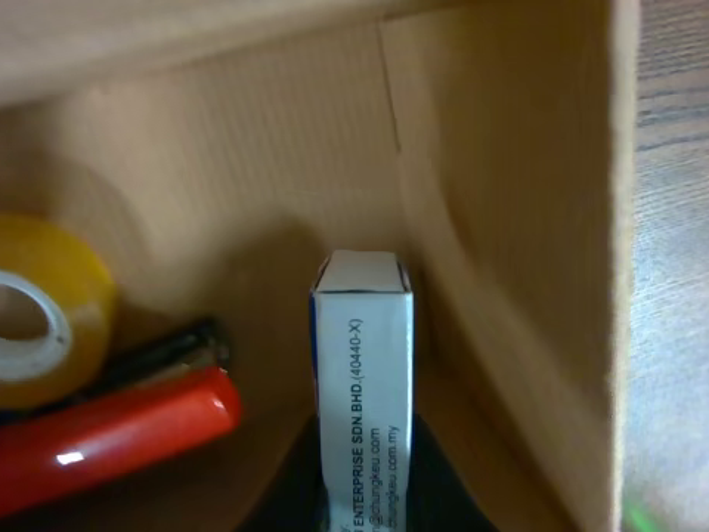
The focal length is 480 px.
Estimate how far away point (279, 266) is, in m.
0.17
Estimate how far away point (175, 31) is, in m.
0.14
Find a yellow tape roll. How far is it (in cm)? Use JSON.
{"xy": [8, 256], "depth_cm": 12.9}
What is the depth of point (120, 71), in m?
0.14
